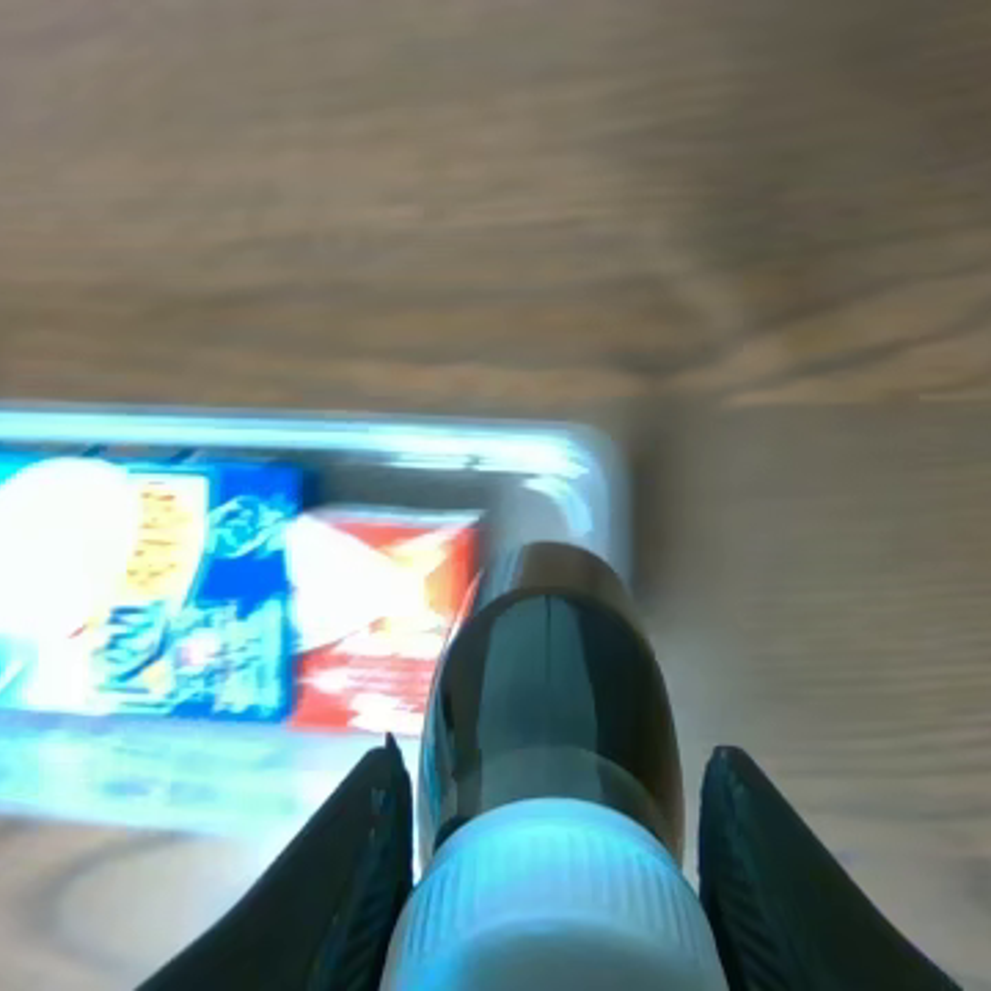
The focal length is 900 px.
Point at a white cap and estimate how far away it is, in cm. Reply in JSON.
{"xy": [551, 907], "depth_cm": 6.8}
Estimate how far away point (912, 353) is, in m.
0.349
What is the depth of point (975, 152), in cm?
34.5
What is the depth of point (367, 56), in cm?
37.6
